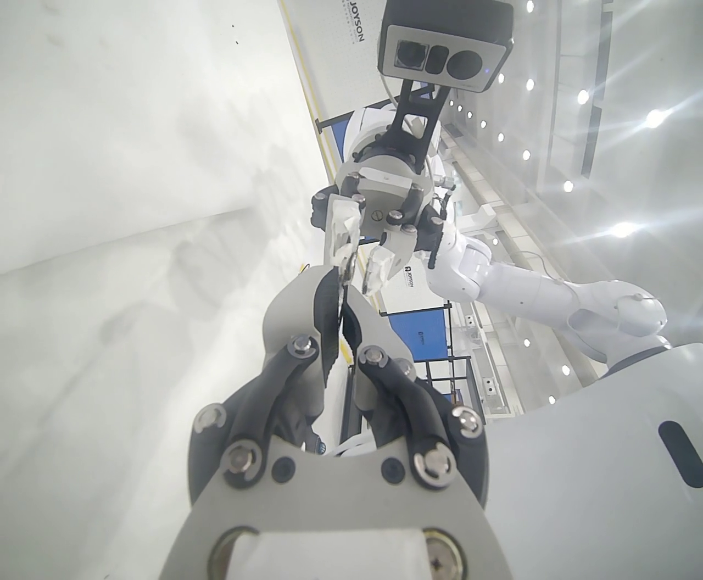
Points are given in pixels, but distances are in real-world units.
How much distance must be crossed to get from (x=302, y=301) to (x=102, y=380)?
0.11 m

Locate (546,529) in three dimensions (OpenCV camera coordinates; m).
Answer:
(0.241, 0.281, 0.277)

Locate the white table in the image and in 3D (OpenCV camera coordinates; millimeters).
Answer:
[110,274], at (-118, -8, 128)

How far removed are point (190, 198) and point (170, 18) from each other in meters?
0.14

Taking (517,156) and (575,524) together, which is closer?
(575,524)

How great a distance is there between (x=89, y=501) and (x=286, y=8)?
313.5 cm

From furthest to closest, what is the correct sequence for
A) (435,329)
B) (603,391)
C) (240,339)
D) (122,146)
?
(435,329) → (603,391) → (240,339) → (122,146)

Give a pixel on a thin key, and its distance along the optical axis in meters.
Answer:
[345, 274], 0.129 meters

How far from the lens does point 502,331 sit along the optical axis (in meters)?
5.53

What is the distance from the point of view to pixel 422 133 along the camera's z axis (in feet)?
0.69

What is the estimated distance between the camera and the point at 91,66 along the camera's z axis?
0.12 meters

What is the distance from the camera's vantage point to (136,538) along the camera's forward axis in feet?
0.39

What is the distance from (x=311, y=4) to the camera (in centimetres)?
199.4

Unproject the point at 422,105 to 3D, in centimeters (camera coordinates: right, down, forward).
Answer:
(6.0, -13.7, 19.0)

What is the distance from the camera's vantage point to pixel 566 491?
11.17 inches

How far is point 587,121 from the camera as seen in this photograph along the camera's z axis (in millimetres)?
3511

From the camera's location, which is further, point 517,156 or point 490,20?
point 517,156

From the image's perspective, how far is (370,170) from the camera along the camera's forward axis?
7.64 inches

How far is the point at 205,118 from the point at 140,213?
11.7 cm
